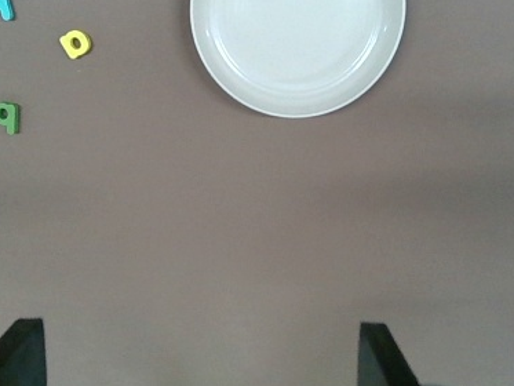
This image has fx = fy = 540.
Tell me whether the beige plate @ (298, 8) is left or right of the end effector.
right
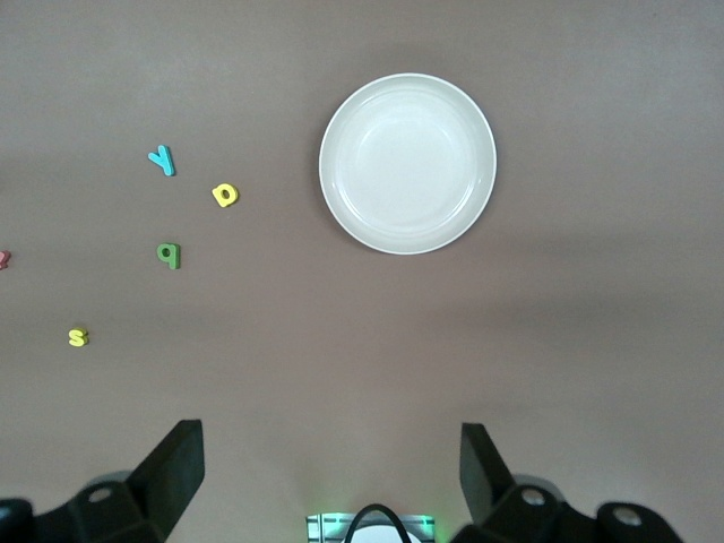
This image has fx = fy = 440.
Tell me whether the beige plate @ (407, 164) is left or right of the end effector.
right
